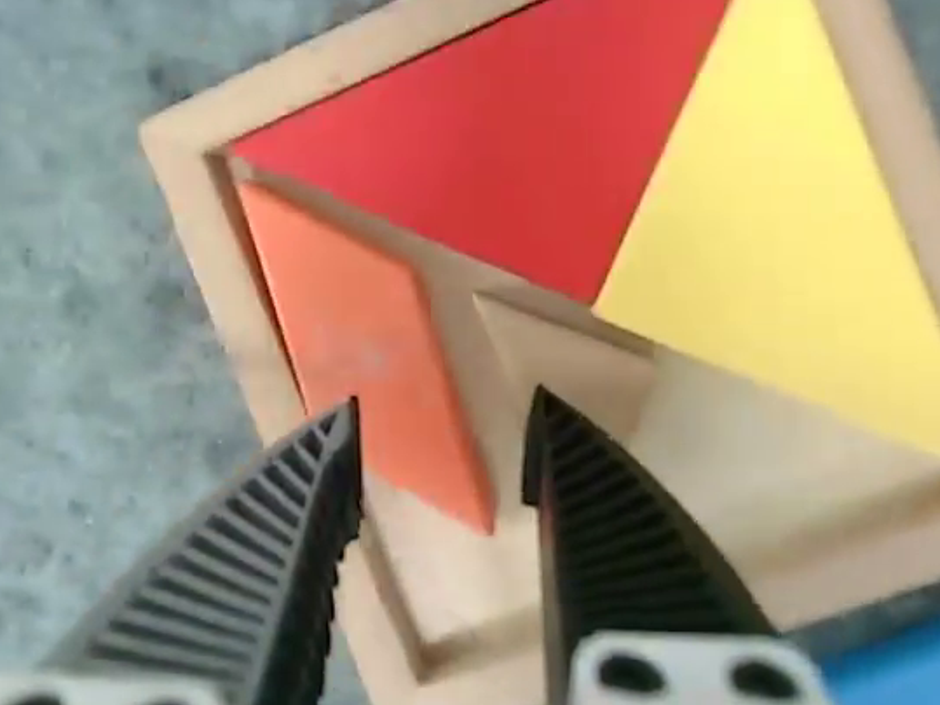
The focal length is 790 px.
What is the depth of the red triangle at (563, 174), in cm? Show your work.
Real span ≈ 4.6 cm
Endpoints: (494, 23), (607, 269)
Apparent span = √((607 - 494)² + (269 - 23)²) = 271 px
Distance from the camera = focal length × real span / apparent span = 790 × 4.6 / 271 = 13.4 cm
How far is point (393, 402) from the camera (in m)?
0.14
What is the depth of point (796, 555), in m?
0.14
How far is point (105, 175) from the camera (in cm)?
15.7
